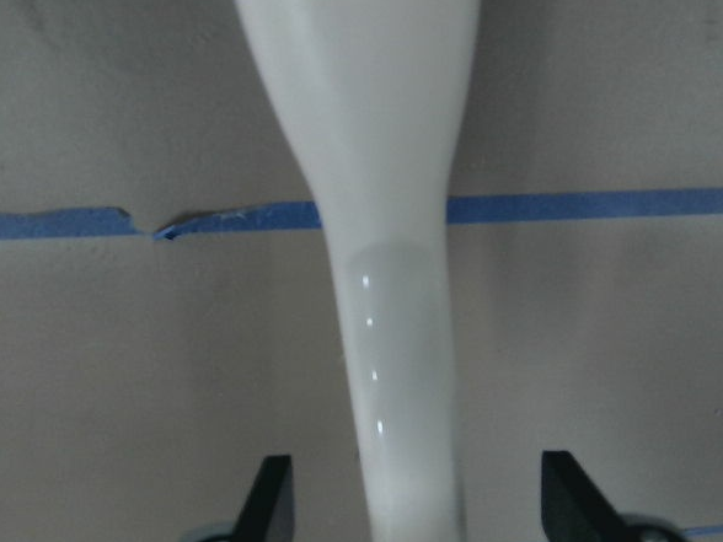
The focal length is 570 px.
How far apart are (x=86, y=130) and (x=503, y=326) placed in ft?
0.477

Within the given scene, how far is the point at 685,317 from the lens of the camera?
0.691ft

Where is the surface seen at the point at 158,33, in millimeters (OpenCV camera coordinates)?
(-47, -55, 133)

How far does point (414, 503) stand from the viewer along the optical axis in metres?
0.126

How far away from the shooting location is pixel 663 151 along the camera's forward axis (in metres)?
0.164

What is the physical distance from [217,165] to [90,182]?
0.114ft

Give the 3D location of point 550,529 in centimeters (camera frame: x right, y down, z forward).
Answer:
(4.8, 6.6, 14.4)

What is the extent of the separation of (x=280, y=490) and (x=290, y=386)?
0.277 feet

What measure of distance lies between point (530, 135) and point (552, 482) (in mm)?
91

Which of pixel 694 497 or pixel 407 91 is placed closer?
pixel 407 91

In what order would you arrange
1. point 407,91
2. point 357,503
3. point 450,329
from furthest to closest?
1. point 357,503
2. point 450,329
3. point 407,91

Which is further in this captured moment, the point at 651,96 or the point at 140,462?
the point at 140,462

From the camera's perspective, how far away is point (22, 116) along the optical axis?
0.143 meters

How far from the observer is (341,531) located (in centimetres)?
29.3

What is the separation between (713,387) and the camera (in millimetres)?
240

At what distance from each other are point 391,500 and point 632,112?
4.72 inches

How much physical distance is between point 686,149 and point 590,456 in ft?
0.527

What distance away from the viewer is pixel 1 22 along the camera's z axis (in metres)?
0.129

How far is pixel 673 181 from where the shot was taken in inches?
6.73

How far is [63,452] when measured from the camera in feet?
0.759

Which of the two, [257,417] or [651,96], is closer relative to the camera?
[651,96]

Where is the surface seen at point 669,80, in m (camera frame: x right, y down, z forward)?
(0.082, -0.051, 0.150)

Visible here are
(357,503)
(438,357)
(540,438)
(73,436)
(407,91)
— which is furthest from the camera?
(357,503)
